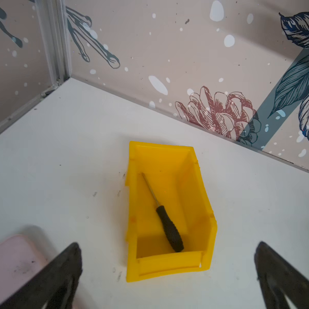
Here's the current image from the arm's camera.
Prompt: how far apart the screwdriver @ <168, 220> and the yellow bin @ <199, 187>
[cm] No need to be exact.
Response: I get 8 cm.

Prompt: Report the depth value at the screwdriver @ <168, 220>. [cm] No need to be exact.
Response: Looks like 29 cm.

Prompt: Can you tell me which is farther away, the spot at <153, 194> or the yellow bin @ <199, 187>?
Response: Probably the spot at <153, 194>.

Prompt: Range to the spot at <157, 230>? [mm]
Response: I'd say 293 mm.

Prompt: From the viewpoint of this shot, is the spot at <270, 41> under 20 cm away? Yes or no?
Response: No

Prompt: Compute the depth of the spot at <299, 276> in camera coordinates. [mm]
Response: About 65 mm from the camera.

